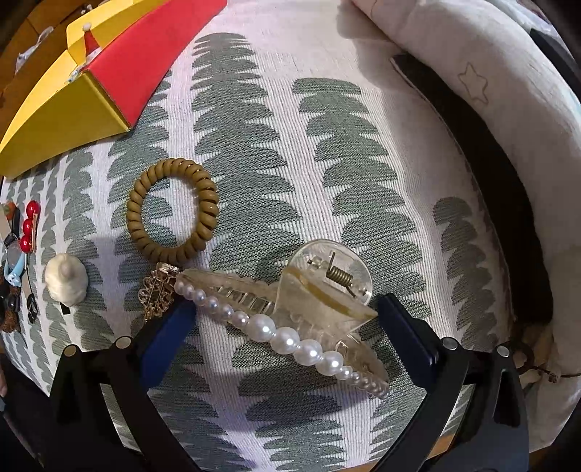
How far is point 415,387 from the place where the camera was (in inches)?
3.48

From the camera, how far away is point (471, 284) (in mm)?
105

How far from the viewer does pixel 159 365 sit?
0.212 feet

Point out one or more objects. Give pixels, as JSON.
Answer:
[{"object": "coiled hair tie", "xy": [172, 214]}]

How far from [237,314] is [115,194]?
107 millimetres

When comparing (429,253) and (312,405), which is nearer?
(312,405)

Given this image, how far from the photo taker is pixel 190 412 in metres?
0.087

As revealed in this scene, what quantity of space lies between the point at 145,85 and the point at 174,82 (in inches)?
1.04

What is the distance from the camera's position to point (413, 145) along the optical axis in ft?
0.408

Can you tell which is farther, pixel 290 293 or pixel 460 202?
pixel 460 202

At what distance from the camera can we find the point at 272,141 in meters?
0.115

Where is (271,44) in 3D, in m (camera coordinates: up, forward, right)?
(0.149, 0.131, -0.012)

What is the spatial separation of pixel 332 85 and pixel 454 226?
0.122 meters

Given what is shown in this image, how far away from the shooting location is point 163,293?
0.323ft

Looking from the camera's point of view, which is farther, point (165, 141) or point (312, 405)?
point (165, 141)

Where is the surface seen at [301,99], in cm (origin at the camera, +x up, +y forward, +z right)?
(8.2, 12.1, 0.9)

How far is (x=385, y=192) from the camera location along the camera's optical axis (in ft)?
0.374

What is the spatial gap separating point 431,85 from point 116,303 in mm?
293
